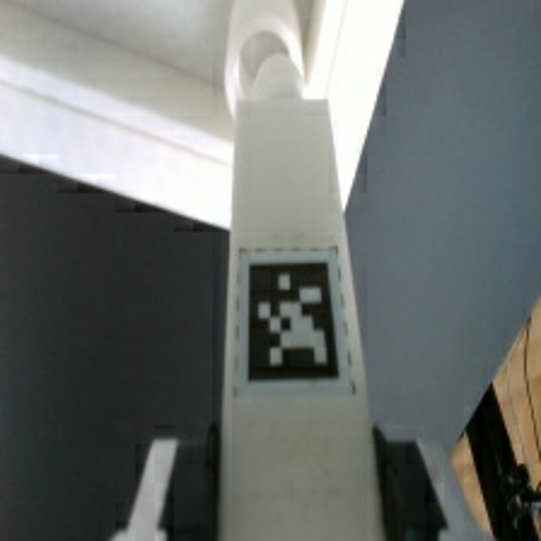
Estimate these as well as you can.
The nearer to the camera, of the spot at pixel (49,496) and the spot at pixel (411,148), is the spot at pixel (411,148).
Measured from the camera, the spot at pixel (184,230) is 0.23 meters away.
Seen from the camera, the spot at pixel (377,211) lies at a depth of 0.23 meters.
As for the spot at pixel (365,95) and the spot at pixel (8,428), the farther away is the spot at pixel (8,428).
From the viewpoint of this photo, the spot at pixel (208,155) is 0.18 meters away.
Straight-line distance, the spot at pixel (49,496) to the spot at pixel (8,428): 0.06 meters.
